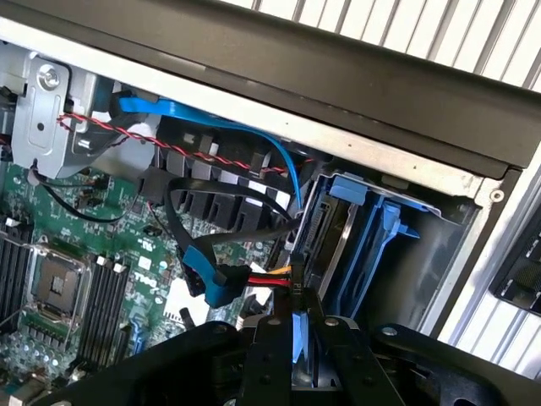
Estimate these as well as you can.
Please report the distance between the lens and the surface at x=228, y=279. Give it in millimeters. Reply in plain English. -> I'd say 125 millimetres.
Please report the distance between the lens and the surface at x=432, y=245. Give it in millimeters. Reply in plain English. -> I'd say 183 millimetres.
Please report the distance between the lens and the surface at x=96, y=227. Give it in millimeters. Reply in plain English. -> I'd say 354 millimetres.
